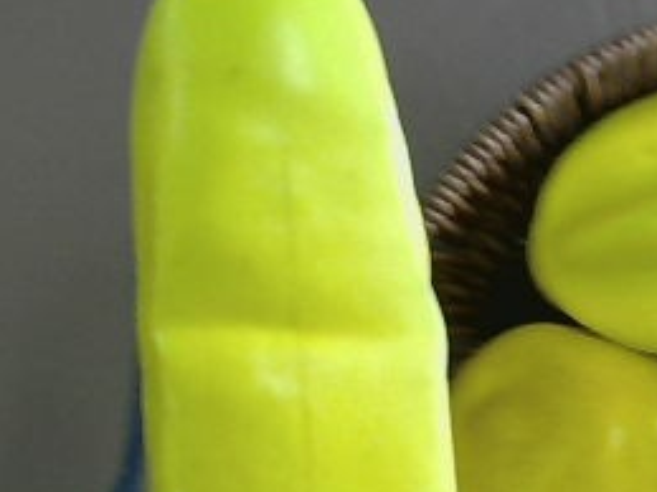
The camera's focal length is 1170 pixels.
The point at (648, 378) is 66 millimeters above the work surface.
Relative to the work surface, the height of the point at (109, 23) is 0 millimeters.
